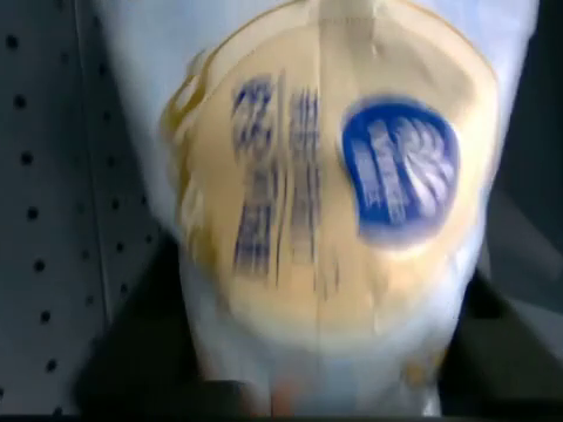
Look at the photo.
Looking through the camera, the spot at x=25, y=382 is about 17.4 cm away.
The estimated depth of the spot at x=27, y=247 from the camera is 17.5 cm.
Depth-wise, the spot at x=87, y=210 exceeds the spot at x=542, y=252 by 2.7 cm.
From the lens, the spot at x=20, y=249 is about 17.2 cm away.
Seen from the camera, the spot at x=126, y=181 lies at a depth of 22.4 cm.
